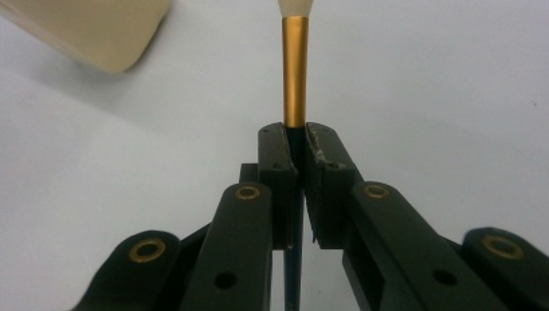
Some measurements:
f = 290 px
- Could you figure out which of pixel (463, 212) and the paintbrush at (295, 70) is farther away? Tell me briefly.
- Pixel (463, 212) is deeper.
- Let me know whether pixel (63, 101) is farther from the camera than 50 cm. Yes or no?
- no
- Please give distance of pixel (63, 101) from the paintbrush at (295, 70). [centimetres] Tell me briefly.
- Looks like 23.2 cm.
- How far from pixel (320, 228) is pixel (376, 199)? [centimetres] Tell me briefly.
- Close to 1.8 cm.
- How far is pixel (383, 107) to pixel (106, 101)? [centimetres] Tell me briefly.
- Roughly 20.0 cm.
